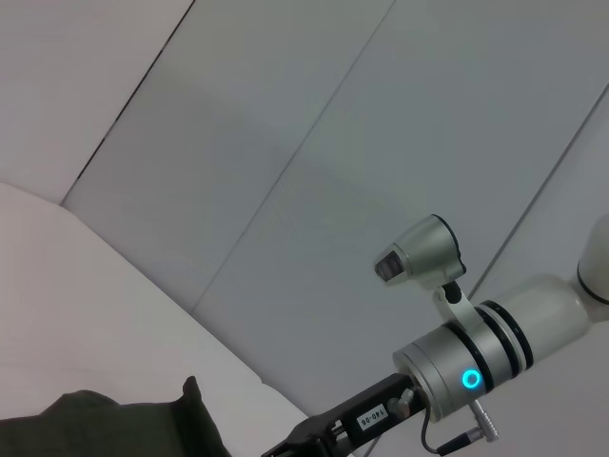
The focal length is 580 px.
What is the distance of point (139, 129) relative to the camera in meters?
1.150

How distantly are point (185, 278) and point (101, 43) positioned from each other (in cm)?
45.6

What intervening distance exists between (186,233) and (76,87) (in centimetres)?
33.8

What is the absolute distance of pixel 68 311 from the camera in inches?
26.91

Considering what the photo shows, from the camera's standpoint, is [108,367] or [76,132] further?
[76,132]

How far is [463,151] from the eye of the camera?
2.992 feet

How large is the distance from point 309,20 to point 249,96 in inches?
6.88

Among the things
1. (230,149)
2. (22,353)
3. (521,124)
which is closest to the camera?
(22,353)

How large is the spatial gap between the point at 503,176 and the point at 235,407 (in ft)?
1.698

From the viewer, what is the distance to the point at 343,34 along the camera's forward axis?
1031mm

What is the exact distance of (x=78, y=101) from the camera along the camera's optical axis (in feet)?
3.584

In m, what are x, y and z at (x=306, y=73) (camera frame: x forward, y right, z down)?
(1.042, 0.016, -0.285)

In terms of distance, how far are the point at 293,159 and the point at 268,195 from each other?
7.7 cm

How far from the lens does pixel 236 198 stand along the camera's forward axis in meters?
1.042

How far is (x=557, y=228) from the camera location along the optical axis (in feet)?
2.746

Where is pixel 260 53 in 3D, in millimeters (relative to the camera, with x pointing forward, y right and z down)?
(1087, -71, -334)

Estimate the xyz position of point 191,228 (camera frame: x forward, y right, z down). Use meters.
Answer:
(1.062, -0.195, -0.006)

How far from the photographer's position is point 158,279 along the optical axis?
1066 millimetres

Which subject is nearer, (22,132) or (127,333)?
(127,333)

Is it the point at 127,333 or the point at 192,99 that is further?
the point at 192,99

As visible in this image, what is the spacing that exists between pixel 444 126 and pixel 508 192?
148 millimetres

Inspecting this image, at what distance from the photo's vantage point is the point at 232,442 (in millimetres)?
624

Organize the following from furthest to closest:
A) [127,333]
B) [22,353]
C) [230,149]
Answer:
1. [230,149]
2. [127,333]
3. [22,353]
